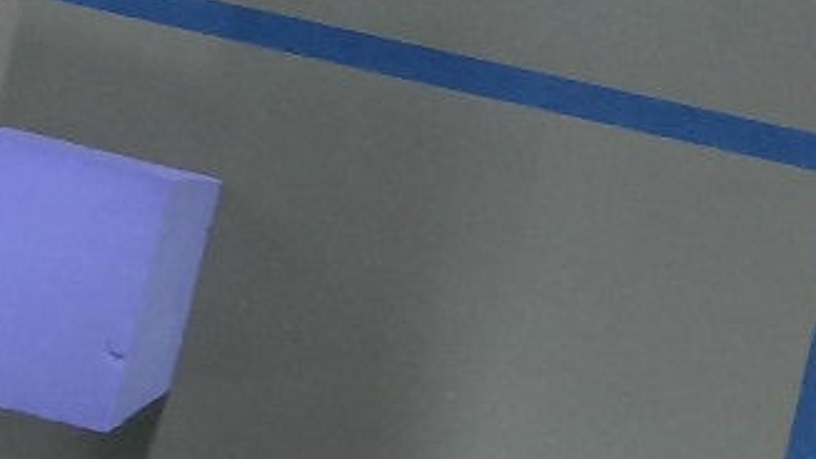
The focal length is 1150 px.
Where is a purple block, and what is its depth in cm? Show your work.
Position in the image: (38, 263)
Edge pixels: (4, 405), (69, 146)
Apparent size = sqrt((69 - 4)^2 + (405 - 146)^2) = 267 px
True size ≈ 5.6 cm
Depth = focal length * true size / apparent size = 1150 * 5.6 / 267 = 24.1 cm
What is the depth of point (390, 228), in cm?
30.4
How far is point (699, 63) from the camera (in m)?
0.302
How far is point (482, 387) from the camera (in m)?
0.304
